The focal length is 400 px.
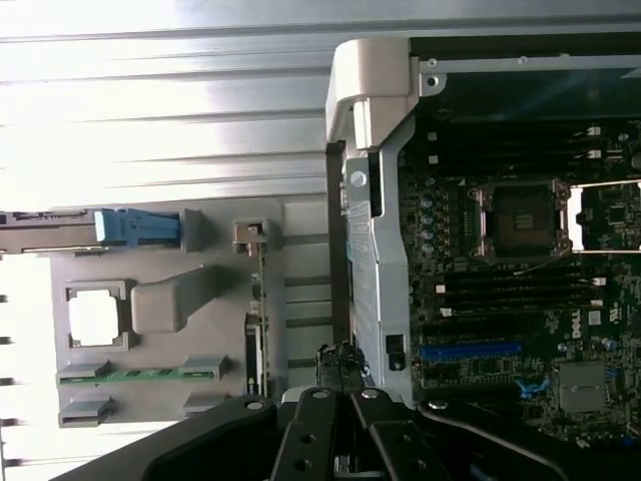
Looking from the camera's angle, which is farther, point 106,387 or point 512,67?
point 106,387

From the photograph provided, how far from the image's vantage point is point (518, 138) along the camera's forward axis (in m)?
0.359

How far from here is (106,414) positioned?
1.191ft

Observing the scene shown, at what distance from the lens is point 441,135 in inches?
13.84

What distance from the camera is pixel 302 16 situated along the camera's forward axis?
1.207 ft

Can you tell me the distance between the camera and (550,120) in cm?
35.6

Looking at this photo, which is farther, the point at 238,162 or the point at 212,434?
the point at 238,162

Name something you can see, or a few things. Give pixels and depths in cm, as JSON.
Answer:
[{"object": "gpu", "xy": [257, 321], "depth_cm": 30.6}]

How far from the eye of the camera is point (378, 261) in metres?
0.211

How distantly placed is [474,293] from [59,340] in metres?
0.390

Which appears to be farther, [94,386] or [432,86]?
[94,386]

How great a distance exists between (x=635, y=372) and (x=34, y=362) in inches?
22.72

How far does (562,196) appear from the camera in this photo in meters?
0.360

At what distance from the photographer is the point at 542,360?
14.55 inches

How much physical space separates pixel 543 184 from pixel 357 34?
22.3cm

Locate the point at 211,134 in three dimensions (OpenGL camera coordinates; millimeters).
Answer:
(-102, 104, -372)

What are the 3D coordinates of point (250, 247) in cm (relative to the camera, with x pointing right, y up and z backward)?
(-5.1, -0.1, -29.2)

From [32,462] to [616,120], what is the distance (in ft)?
2.116
